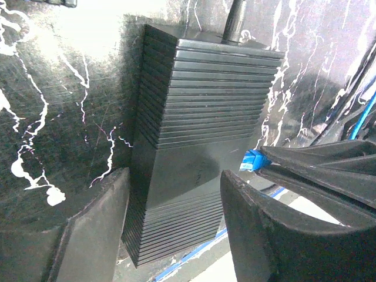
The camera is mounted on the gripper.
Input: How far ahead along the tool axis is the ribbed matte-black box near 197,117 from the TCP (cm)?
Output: Approx. 0.6 centimeters
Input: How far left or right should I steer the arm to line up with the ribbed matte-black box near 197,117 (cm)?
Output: 1.2 centimeters to the right
